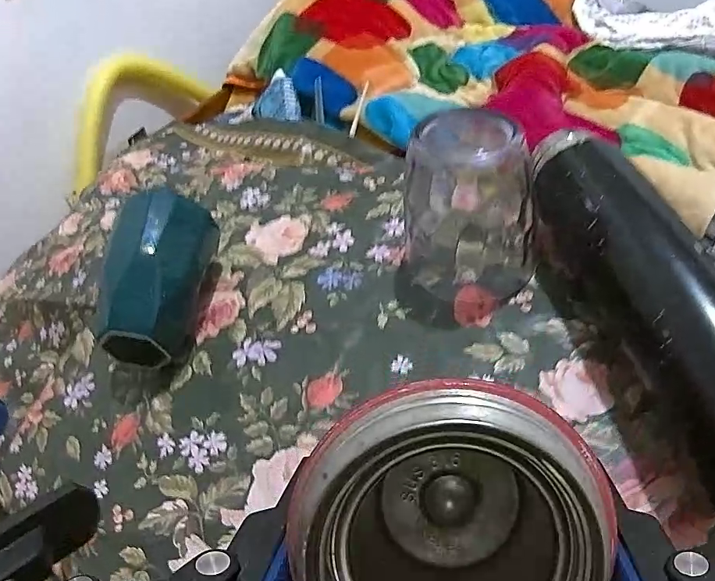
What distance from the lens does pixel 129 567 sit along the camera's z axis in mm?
193

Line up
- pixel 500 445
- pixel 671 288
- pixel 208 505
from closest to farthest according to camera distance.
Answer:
pixel 500 445 → pixel 671 288 → pixel 208 505

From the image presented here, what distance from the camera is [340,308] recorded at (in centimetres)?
26.5

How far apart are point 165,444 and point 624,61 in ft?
2.376

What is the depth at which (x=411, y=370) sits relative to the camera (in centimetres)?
22.9

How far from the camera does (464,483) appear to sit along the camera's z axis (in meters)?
0.085

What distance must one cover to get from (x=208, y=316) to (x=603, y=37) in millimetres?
782

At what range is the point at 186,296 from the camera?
264 mm

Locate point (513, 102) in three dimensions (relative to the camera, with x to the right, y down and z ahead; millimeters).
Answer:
(166, -217, 497)

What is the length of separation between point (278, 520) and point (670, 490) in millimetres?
166

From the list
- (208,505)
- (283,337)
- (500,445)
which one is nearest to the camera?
(500,445)

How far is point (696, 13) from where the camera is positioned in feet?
2.056

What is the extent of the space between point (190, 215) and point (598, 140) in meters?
0.232

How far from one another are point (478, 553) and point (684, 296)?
0.135 metres

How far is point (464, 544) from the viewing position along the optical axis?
0.086 m

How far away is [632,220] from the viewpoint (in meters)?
0.186

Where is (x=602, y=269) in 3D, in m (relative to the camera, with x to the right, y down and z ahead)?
(0.107, -0.011, 0.194)

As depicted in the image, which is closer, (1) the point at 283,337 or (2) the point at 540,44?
(1) the point at 283,337

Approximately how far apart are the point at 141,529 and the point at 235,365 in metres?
0.103

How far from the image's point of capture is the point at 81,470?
0.780 feet

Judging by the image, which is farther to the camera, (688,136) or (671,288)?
(688,136)

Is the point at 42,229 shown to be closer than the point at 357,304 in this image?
No

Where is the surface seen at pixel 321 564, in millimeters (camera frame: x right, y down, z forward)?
(-8, 49, 78)
